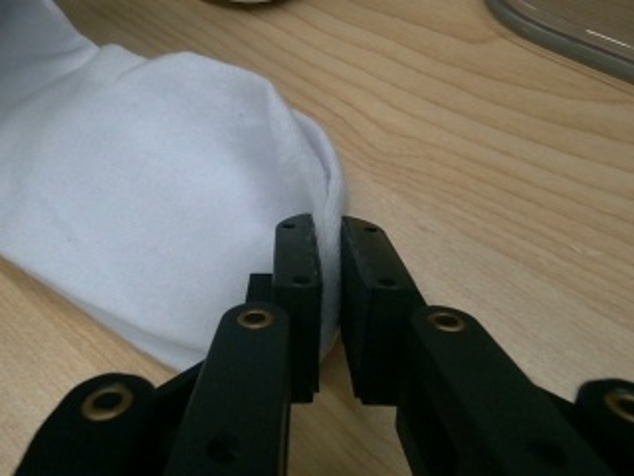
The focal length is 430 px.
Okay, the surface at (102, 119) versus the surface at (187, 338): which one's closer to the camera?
surface at (187, 338)
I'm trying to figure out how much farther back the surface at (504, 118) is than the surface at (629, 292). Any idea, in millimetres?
26
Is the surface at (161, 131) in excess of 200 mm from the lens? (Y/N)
N.
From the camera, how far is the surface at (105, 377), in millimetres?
59
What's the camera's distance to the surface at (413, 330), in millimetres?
69
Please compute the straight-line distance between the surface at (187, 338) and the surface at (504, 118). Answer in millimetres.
122
